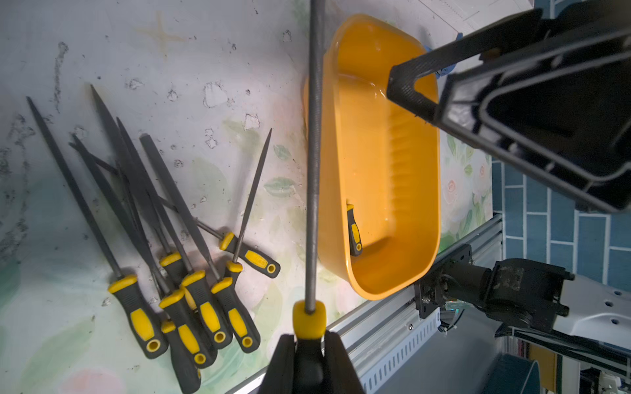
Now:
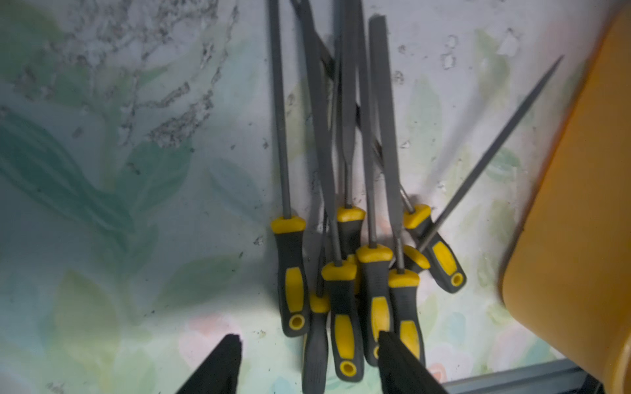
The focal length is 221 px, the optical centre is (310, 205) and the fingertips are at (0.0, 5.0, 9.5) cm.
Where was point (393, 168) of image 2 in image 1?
[191, 220]
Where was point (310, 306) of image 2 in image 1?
[161, 330]
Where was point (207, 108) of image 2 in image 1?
[23, 230]
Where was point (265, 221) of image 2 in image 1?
[106, 287]
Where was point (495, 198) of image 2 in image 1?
[288, 207]
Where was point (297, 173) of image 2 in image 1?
[121, 246]
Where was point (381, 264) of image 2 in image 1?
[198, 282]
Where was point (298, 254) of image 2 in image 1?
[138, 299]
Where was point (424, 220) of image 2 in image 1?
[231, 241]
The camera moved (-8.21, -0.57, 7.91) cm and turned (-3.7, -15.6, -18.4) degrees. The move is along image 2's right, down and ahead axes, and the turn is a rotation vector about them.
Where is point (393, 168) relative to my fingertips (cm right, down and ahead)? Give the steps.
Same point in image 1: (191, 220)
Lens distortion: small
Corrected for the turn = (191, 220) rotated by (3.7, 15.6, 18.4) degrees = (262, 179)
Parallax in x = 262 - 393 = -131 px
Pixels from centre = 262 - 310 = -48 px
Depth = (focal length * move right - pixels from centre * move ahead) / parallax = (221 * (-8.21) - (-48) * 7.91) / (-131) = (-1814.41 - (-379.68)) / (-131) = -1434.73 / (-131) = 11.0 cm
Right of the camera = (x - centre x) * depth / focal length = (393 - 310) * 11.0 / 221 = 4.1 cm
Down from the camera = (y - centre y) * depth / focal length = (168 - 205) * 11.0 / 221 = -1.8 cm
Offset = (right, down, depth) - fingertips = (4.1, -1.8, 11.0) - (0.0, 5.0, 9.5) = (4.1, -6.8, 1.5) cm
Would closing now pinch that exact spot? no
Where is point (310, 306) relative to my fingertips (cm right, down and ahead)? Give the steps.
Same point in image 1: (161, 330)
Lens distortion: small
Corrected for the turn = (161, 330) rotated by (3.7, 15.6, 18.4) degrees = (215, 261)
Parallax in x = 215 - 310 = -95 px
Pixels from centre = 215 - 310 = -95 px
Depth = (focal length * move right - pixels from centre * move ahead) / parallax = (221 * (-8.21) - (-95) * 7.91) / (-95) = (-1814.41 - (-751.45)) / (-95) = -1062.96 / (-95) = 11.2 cm
Right of the camera ~ 0.0 cm
Down from the camera ~ 4.8 cm
Offset = (right, down, depth) - fingertips = (0.0, 4.8, 11.2) - (0.0, 5.0, 9.5) = (0.0, -0.2, 1.7) cm
Would closing now pinch that exact spot? no
